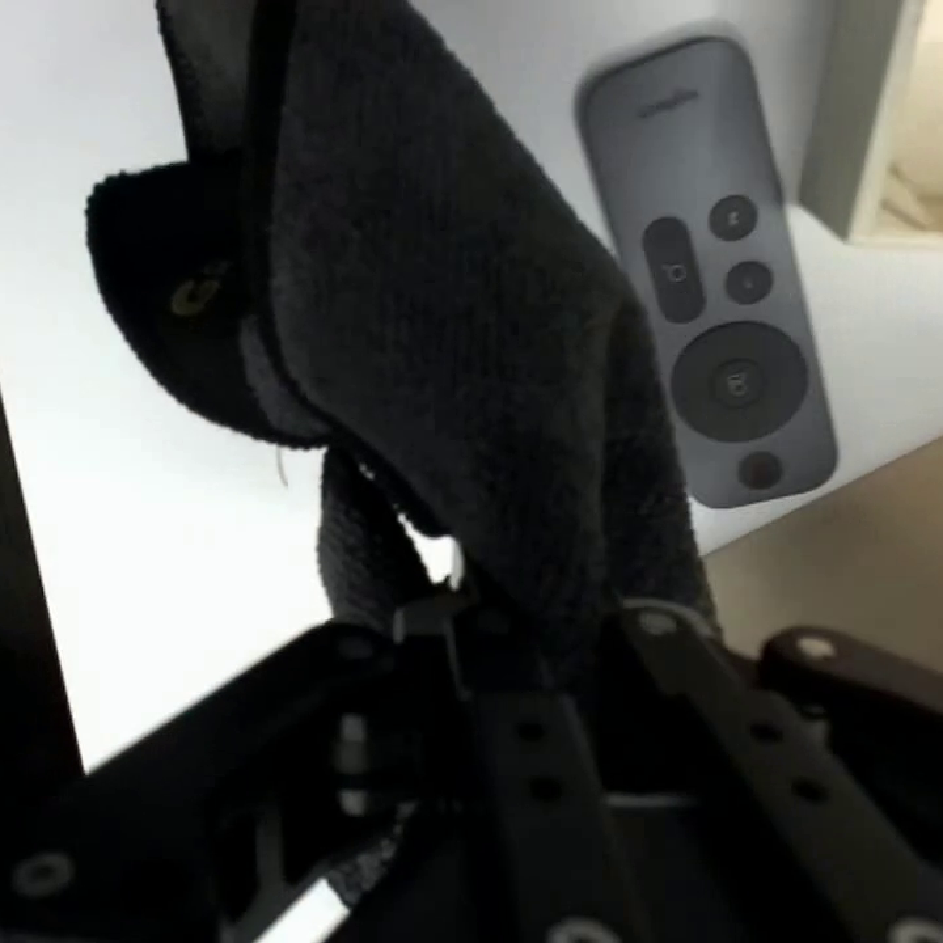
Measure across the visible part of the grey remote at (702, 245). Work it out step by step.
True span ≈ 13.8 cm
Opposite edges: (655, 54), (765, 500)
Span in pixels = √((765 − 655)² + (500 − 54)²) = 459 px
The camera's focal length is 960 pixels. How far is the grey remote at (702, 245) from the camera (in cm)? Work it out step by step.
Depth = focal length × true span / span in pixels = 960 × 13.8 / 459 = 28.9 cm
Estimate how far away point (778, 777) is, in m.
0.09
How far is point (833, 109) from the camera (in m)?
0.24
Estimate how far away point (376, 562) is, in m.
0.16
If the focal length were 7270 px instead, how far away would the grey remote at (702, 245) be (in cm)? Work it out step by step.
Depth = focal length × true span / span in pixels = 7270 × 13.8 / 459 = 218.6 cm
